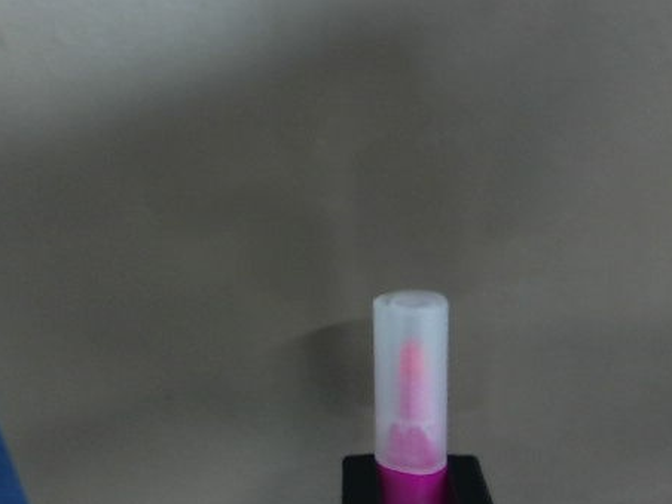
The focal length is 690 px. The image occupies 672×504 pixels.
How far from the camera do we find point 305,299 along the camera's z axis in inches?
6.69

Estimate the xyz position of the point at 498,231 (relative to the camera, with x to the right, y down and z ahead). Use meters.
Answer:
(0.039, -0.005, 0.164)

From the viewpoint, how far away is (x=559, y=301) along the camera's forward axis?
16.5 cm

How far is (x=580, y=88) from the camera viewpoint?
0.158 meters

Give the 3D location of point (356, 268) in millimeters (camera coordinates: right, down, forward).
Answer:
(5, 4, 168)

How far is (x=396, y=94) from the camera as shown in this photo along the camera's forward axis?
0.528 feet

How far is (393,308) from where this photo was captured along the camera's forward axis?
138 mm

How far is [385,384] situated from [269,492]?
2.28 inches

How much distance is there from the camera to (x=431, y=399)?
139 mm

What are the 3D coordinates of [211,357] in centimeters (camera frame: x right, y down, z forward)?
(-3.1, 2.6, 17.4)

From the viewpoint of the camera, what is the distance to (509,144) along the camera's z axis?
16.1 cm

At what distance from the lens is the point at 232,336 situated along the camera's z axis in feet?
0.566

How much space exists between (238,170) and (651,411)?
117 mm

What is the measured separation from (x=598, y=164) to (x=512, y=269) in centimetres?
3.2

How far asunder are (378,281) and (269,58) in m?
0.059

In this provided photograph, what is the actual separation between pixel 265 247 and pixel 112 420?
60mm

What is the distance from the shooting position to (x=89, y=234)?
0.562 feet

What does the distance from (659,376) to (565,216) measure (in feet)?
0.152
